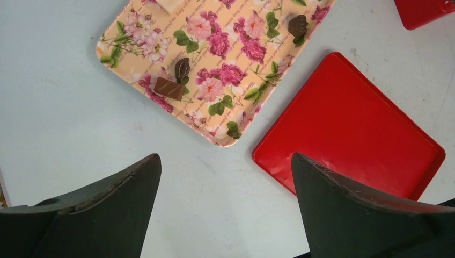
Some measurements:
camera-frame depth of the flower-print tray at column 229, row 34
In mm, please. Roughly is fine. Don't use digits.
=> three hundred fifteen millimetres
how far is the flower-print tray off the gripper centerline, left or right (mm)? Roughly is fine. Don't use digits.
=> right: four millimetres
